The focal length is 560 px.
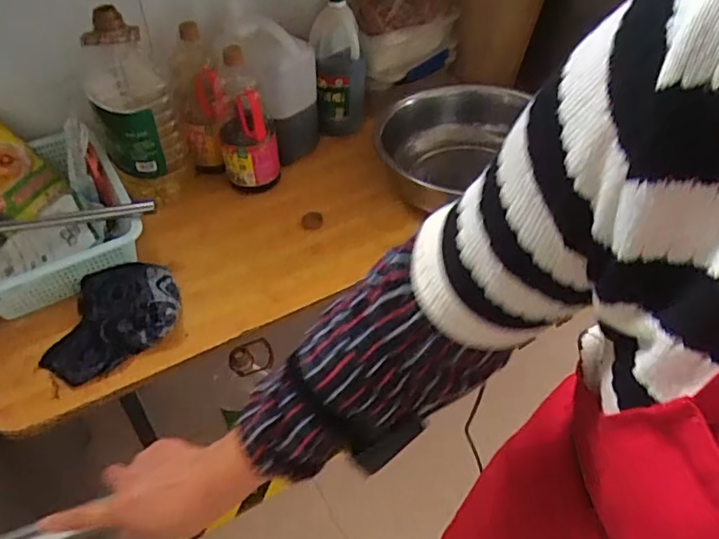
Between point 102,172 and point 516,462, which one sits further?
point 102,172

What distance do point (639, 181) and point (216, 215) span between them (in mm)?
937

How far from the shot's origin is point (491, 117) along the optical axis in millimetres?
1170

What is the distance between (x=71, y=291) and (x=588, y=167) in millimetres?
904

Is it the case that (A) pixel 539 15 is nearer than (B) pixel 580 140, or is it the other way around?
(B) pixel 580 140

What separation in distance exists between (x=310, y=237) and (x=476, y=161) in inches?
16.47

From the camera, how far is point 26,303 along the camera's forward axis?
0.912 m

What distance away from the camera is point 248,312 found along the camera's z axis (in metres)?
0.920

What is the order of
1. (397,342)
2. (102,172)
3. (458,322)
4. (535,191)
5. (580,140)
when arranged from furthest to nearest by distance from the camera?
(102,172) → (397,342) → (458,322) → (535,191) → (580,140)

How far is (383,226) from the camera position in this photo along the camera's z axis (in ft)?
3.481

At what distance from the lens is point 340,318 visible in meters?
0.404

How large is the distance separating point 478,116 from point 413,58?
0.217 metres

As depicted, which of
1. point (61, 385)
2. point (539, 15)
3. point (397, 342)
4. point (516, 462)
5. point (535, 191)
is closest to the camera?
point (535, 191)

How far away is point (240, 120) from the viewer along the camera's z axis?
100.4 centimetres

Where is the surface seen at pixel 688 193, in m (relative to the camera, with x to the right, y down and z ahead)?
(0.117, -0.027, 0.201)

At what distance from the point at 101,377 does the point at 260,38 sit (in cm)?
64.3

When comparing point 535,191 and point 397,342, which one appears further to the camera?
point 397,342

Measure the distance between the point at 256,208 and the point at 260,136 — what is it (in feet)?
0.464

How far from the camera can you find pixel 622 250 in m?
0.218

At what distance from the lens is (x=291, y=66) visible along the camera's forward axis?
3.416ft

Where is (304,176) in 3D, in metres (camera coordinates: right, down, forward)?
(-0.109, -0.186, 1.109)

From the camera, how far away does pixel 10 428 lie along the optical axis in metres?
0.775

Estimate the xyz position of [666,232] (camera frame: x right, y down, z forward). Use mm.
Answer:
(115, -14, 210)
